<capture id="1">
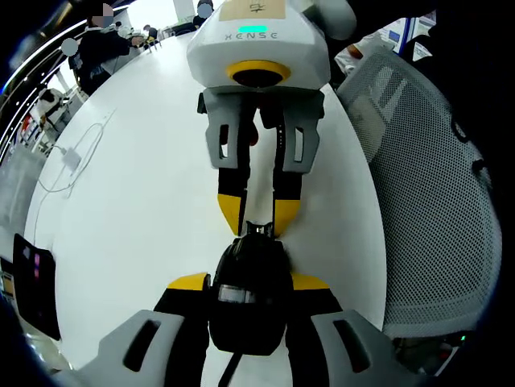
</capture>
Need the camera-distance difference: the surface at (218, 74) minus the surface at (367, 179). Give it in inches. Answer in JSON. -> {"answer_in": -5.2}
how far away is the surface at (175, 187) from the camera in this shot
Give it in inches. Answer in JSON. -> {"answer_in": 8.1}
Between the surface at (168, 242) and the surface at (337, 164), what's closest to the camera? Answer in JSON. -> {"answer": "surface at (168, 242)"}
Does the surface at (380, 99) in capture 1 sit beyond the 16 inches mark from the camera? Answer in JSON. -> {"answer": false}
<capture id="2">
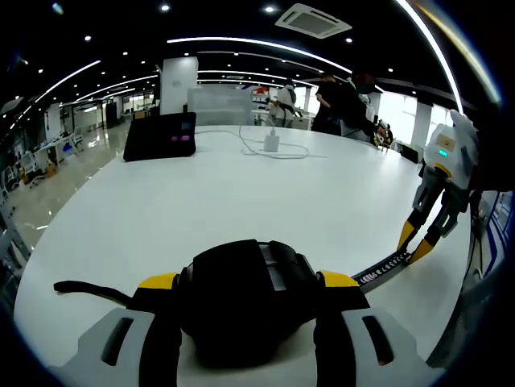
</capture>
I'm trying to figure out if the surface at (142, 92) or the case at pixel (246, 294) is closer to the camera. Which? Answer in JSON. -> {"answer": "case at pixel (246, 294)"}
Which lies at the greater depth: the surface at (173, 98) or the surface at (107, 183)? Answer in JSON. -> {"answer": "surface at (173, 98)"}
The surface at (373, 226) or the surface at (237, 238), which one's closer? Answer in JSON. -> {"answer": "surface at (237, 238)"}
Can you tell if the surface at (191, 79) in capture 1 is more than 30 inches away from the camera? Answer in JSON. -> {"answer": false}
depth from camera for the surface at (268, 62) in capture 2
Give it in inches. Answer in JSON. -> {"answer_in": 173.3}
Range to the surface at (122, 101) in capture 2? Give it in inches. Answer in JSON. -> {"answer_in": 154.5}
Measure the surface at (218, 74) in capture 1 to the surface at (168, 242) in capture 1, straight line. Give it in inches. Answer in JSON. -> {"answer_in": 6.9}
